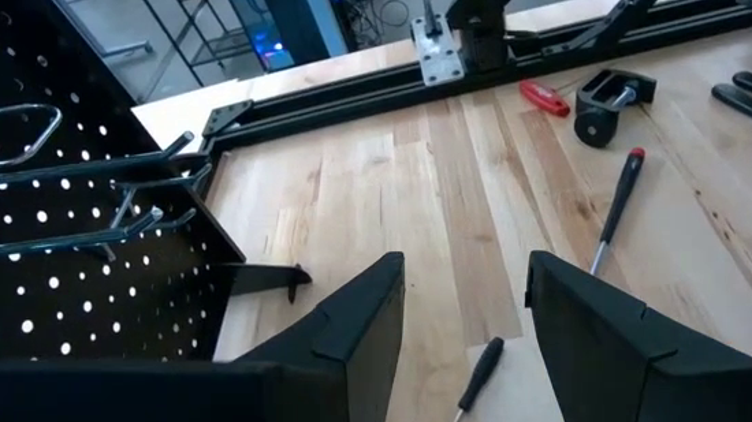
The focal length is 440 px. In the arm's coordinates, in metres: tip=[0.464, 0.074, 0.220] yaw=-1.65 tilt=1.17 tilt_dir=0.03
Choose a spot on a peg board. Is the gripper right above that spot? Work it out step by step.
Peg board: pixel (90, 286)
Spot straight below the gripper: below the image
Offset right in the image ≈ -0.237 m
Offset up in the image ≈ 0.083 m
Image right, in the arm's axes = (cos(yaw), sin(yaw)) = (cos(-1.65), sin(-1.65)) = (-0.079, -0.997)
Image up, in the arm's axes = (-sin(yaw), cos(yaw)) = (0.997, -0.079)
Move = offset right · image right + offset up · image up = -0.237 · (-0.079, -0.997) + 0.083 · (0.997, -0.079) = (0.101, 0.230) m
New position = tip + move = (0.464, 0.074) + (0.101, 0.230) = (0.565, 0.304) m
Distance to move = √(0.101² + 0.230²) = 0.251 m
Lined up (within 0.02 m)? 0.251 ≥ 0.02, so no
